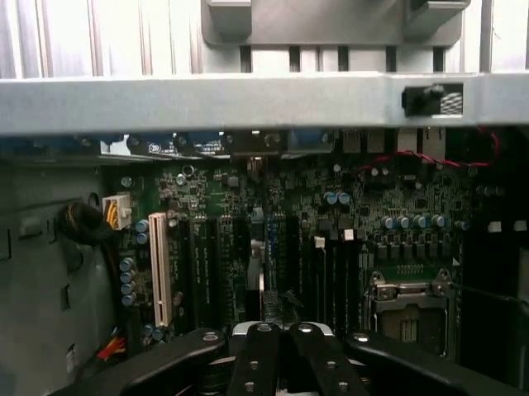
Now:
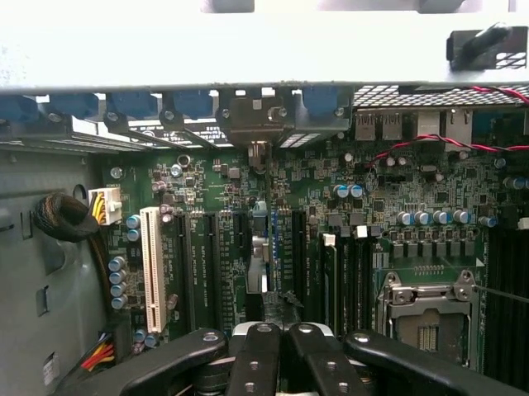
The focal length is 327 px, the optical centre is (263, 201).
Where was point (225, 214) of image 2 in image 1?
[225, 219]
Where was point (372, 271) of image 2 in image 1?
[358, 270]
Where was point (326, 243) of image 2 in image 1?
[317, 245]
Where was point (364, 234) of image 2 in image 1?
[351, 237]
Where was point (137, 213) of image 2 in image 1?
[146, 218]
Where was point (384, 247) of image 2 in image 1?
[370, 249]
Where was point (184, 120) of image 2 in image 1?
[195, 145]
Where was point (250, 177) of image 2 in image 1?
[248, 185]
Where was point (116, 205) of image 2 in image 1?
[127, 211]
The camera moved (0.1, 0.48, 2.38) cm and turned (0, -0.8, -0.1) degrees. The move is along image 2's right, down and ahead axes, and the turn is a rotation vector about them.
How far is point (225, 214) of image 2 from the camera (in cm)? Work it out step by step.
In image 1: (225, 219)
Lens distortion: small
Without the rotation = (225, 219) rotated by (0, 0.8, 0.1) degrees = (230, 219)
Disparity in x = 230 − 225 = 5 px, too small to triangulate
Depth ≈ 23.0 cm
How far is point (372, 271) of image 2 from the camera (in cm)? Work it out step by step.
In image 1: (358, 270)
Lens distortion: small
Without the rotation = (358, 270) rotated by (0, 0.8, 0.1) degrees = (363, 270)
Disparity in x = 363 − 372 = -9 px, too small to triangulate
Depth ≈ 23.3 cm
